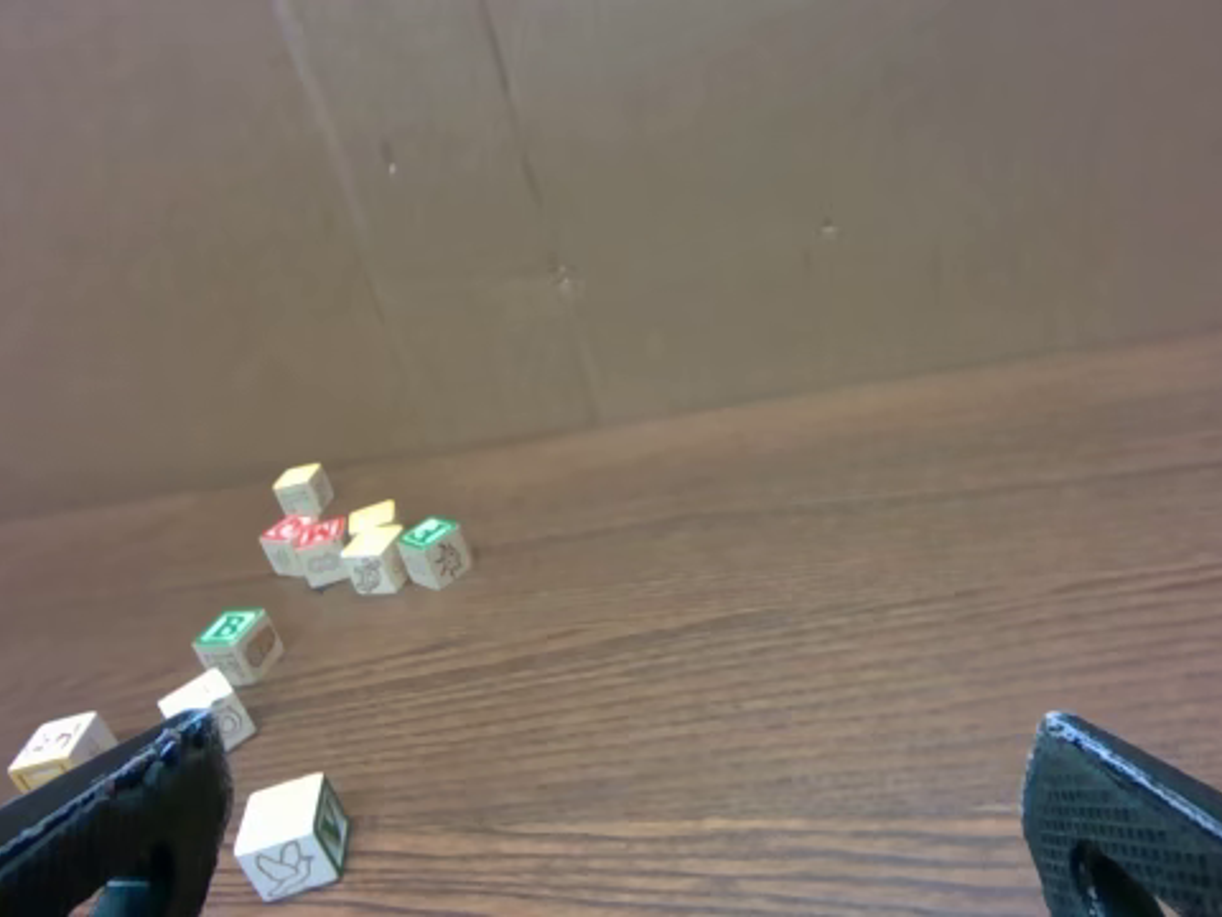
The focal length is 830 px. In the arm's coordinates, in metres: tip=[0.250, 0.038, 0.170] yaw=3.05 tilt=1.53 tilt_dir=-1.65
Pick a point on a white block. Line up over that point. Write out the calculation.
White block: pixel (299, 826)
Where the gripper would land: below the picture
Gap right in the picture ≈ -0.164 m
Gap up in the picture ≈ 0.143 m
Picture right, in the arm's axes = (cos(yaw), sin(yaw)) = (cos(3.05), sin(3.05)) = (-0.996, 0.091)
Picture up, in the arm's axes = (-sin(yaw), cos(yaw)) = (-0.091, -0.996)
Move = gap right × picture right + gap up × picture up = -0.164 × (-0.996, 0.091) + 0.143 × (-0.091, -0.996) = (0.150, -0.157) m
Target = tip + move = (0.250, 0.038) + (0.150, -0.157) = (0.400, -0.119) m
Distance to move = √(0.150² + (-0.157)²) = 0.217 m
Lined up before the move (within 0.02 m)? 0.217 ≥ 0.02, so no
